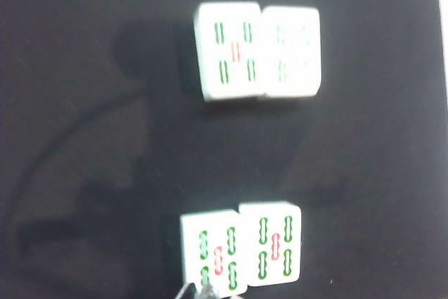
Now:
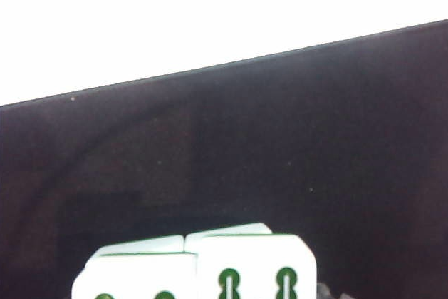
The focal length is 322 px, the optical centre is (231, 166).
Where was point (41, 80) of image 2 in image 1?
out of view
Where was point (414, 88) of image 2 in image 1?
out of view
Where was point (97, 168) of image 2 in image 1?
out of view
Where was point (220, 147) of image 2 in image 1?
out of view
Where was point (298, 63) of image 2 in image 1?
out of view
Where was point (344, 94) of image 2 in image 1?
out of view
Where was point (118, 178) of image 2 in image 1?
out of view
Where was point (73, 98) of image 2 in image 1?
out of view
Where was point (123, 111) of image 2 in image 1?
out of view
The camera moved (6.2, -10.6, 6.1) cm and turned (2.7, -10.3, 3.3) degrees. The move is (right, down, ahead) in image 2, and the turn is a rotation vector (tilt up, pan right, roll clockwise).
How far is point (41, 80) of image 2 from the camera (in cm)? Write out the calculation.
Match in image 1: out of view, so can't triangulate
Depth by eye ≈ 12.6 cm
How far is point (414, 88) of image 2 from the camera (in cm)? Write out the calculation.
Match in image 1: out of view, so can't triangulate
Depth by eye ≈ 14.3 cm
